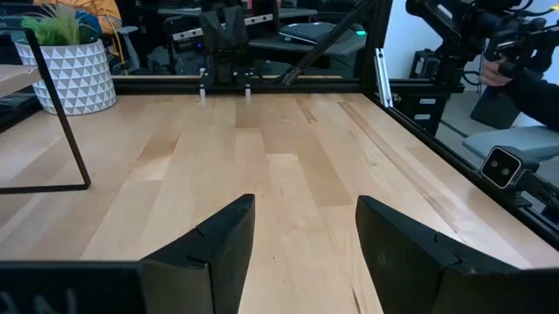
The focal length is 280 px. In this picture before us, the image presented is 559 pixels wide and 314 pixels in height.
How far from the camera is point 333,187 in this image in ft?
1.22

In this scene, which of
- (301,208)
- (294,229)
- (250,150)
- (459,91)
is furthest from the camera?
(459,91)

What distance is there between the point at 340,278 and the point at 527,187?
0.26 metres

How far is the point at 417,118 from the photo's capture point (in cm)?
79.5

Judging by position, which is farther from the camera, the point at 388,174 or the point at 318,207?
the point at 388,174

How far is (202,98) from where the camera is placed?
0.66 meters

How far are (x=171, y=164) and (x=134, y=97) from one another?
0.34m

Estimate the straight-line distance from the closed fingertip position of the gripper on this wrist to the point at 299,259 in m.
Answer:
0.18

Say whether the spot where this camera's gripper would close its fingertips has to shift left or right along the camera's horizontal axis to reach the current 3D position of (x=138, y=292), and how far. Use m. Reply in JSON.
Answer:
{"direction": "left", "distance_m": 0.028}

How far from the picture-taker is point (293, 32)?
3.110ft

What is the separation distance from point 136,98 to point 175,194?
0.40m

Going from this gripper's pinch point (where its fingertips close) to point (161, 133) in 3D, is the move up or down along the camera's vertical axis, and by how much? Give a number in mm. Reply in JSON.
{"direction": "up", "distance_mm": 66}

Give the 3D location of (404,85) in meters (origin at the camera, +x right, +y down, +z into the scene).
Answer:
(0.326, -0.199, 0.748)

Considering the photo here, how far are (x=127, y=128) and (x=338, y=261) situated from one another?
0.43 m

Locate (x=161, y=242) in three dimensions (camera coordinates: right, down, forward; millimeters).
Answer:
(-120, 82, 279)

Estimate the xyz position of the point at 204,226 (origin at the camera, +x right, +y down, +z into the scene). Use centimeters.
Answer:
(-2.1, 1.8, 7.7)

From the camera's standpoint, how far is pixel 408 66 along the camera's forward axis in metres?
2.97

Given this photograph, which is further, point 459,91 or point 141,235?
point 459,91

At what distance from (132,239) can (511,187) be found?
44.4cm

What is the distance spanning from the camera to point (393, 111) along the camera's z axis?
2.052 feet

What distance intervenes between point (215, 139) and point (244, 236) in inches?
16.05

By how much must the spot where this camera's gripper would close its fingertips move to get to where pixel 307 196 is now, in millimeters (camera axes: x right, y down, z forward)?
(22, 27, 243)

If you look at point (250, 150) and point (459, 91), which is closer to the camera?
point (250, 150)

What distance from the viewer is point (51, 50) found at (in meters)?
0.47

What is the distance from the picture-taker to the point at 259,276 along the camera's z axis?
25.0cm

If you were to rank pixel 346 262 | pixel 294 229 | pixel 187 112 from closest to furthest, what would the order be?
pixel 346 262 → pixel 294 229 → pixel 187 112

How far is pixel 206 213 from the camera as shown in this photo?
32.0cm
